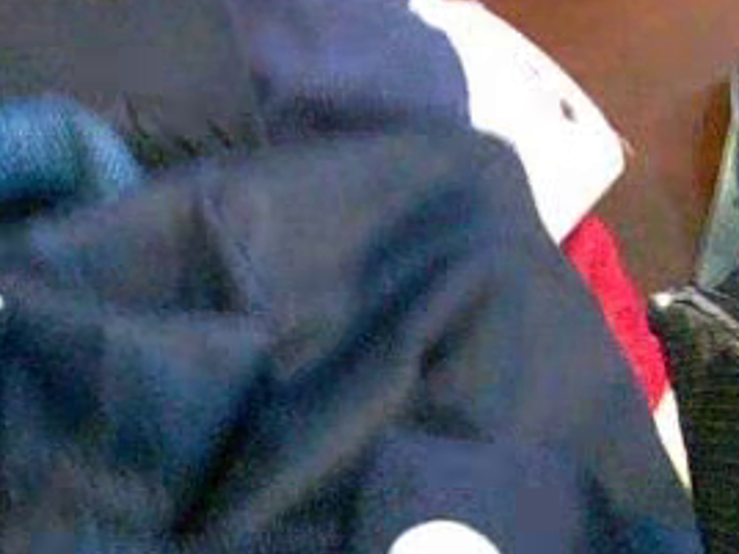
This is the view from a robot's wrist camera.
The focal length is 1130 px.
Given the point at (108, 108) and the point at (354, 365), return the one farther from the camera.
the point at (108, 108)
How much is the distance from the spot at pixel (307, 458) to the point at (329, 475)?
roughly 0.3 cm
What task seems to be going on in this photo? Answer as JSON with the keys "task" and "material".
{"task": "handling or sorting items", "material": "fabric"}
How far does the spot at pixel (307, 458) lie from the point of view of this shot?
roughly 12.1 cm
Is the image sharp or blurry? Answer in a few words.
Blurry, with little fine detail.
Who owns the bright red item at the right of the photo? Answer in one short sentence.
The photo can't tell us who owns it.
